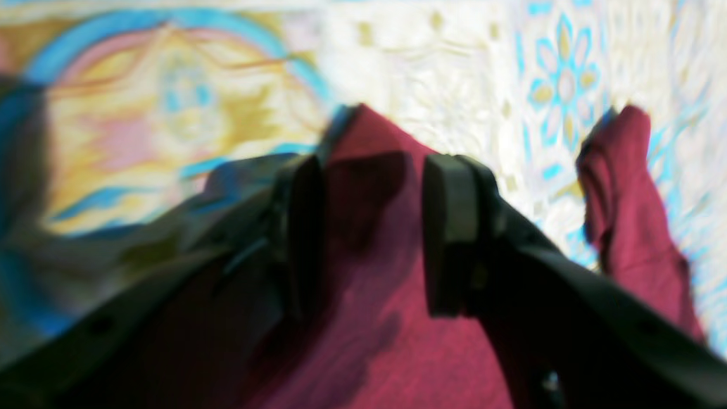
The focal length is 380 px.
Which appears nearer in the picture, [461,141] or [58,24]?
[58,24]

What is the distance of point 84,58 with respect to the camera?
0.089 m

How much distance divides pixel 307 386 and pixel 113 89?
9.5cm

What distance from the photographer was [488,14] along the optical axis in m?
0.157

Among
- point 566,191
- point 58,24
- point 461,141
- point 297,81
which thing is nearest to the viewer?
point 58,24

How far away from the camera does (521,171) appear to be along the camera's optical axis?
17.4cm

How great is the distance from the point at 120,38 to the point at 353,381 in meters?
0.115

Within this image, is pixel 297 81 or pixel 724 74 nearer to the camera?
pixel 297 81

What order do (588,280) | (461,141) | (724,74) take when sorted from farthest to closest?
(724,74), (461,141), (588,280)

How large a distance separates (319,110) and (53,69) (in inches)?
2.50

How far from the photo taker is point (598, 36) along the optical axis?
20.6 cm

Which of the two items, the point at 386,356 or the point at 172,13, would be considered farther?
the point at 386,356

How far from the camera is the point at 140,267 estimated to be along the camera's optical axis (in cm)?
9.6

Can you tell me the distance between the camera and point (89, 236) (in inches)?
3.58

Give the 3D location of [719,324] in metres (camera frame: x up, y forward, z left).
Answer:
(-0.122, 0.364, -0.361)

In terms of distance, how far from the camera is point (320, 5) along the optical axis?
0.386ft

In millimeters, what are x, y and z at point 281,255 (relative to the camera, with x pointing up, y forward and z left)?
(-11, 85, 18)

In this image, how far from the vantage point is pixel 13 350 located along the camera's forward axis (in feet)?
0.279

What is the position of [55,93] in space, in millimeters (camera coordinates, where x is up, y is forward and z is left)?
(24, 86, 67)

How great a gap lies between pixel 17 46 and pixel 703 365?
134mm

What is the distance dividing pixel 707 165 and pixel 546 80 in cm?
25.5

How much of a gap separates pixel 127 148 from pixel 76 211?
0.018 metres

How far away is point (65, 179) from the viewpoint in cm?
8.8
